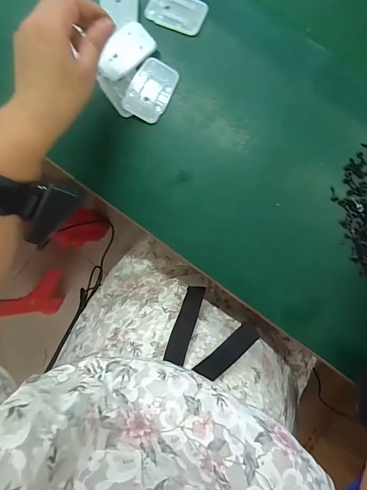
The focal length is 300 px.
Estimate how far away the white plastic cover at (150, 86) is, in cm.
34.5
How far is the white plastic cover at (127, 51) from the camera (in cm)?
34.0
